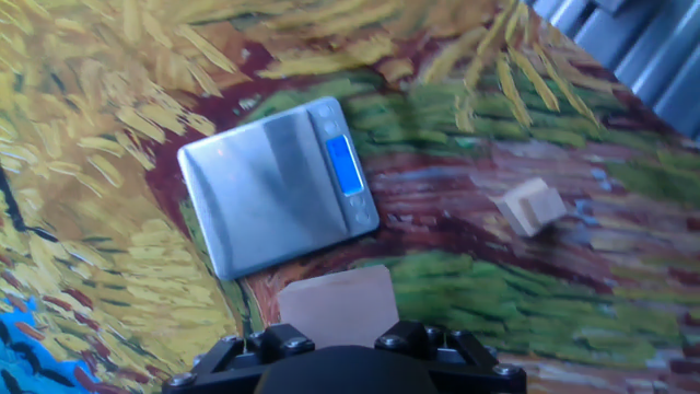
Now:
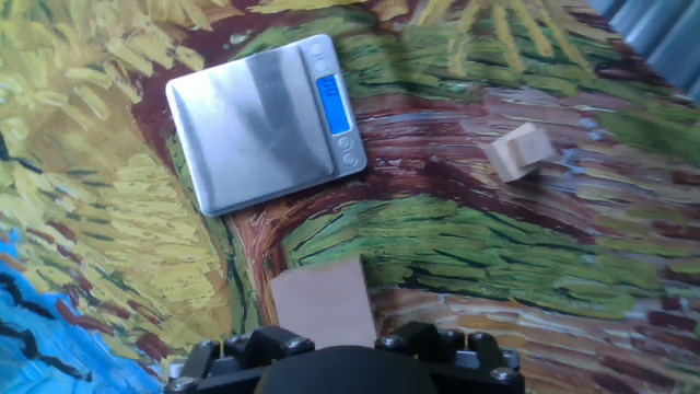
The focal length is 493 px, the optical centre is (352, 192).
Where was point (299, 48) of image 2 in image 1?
[307, 111]
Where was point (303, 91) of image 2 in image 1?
[313, 152]
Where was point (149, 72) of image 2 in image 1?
[161, 139]
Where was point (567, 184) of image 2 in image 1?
[581, 235]
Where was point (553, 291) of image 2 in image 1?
[573, 343]
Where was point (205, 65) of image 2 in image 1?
[216, 130]
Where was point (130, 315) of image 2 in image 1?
[149, 380]
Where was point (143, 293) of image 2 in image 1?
[161, 358]
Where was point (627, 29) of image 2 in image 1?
[631, 78]
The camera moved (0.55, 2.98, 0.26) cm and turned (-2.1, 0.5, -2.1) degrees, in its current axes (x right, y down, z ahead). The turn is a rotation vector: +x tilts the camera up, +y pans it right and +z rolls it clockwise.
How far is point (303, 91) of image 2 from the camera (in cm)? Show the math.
Match in image 1: (313, 152)
Lens distortion: small
Without the rotation = (313, 152) rotated by (2.1, -0.5, 2.1) degrees = (310, 132)
Disparity in y = 132 - 91 = 41 px
Pixels from centre = 132 - 192 = -60 px
Depth = (focal length · move down - pixels from centre · move ahead) / disparity = (493 · 2.98 - (-60) · 0.26) / 41 = (1469.14 - (-15.6)) / 41 = 1484.74 / 41 = 36.2 cm
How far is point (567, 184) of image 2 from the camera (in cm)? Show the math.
Match in image 1: (581, 235)
Lens distortion: small
Without the rotation = (581, 235) rotated by (2.1, -0.5, 2.1) degrees = (574, 225)
Disparity in y = 225 - 184 = 41 px
Pixels from centre = 225 - 192 = 33 px
Depth = (focal length · move down - pixels from centre · move ahead) / disparity = (493 · 2.98 - 33 · 0.26) / 41 = (1469.14 - 8.58) / 41 = 1460.56 / 41 = 35.6 cm
